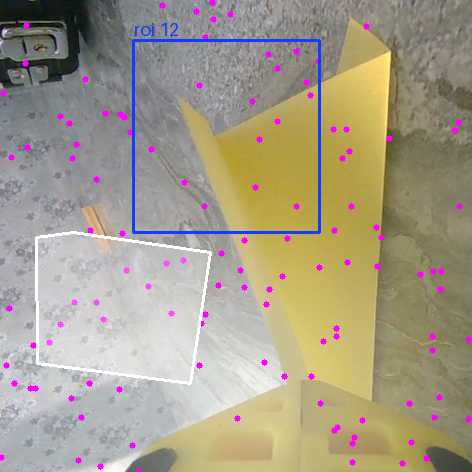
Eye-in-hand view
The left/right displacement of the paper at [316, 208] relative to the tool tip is 5 mm right.
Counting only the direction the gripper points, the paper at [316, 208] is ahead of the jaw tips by 43 mm.
